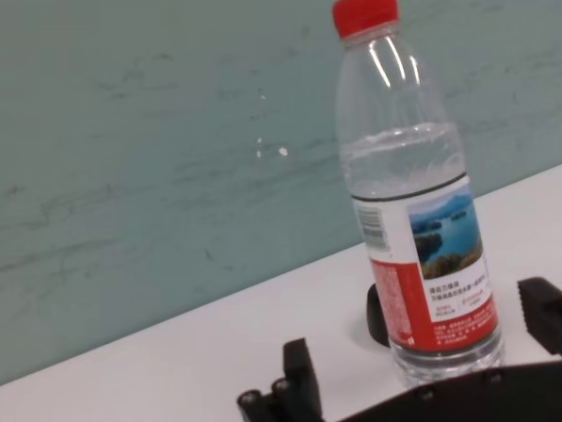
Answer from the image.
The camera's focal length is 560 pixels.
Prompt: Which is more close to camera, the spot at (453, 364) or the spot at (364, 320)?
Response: the spot at (453, 364)

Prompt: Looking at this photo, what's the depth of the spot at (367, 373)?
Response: ~37.1 centimetres

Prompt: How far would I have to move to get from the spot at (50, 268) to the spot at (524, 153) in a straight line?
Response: ~54.4 centimetres

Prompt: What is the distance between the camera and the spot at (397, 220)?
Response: ~28.7 centimetres

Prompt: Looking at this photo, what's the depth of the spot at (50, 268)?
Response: ~51.5 centimetres

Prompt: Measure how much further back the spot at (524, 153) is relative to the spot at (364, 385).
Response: ~32.9 centimetres

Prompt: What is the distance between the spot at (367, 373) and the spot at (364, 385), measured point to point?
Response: ~1.4 centimetres

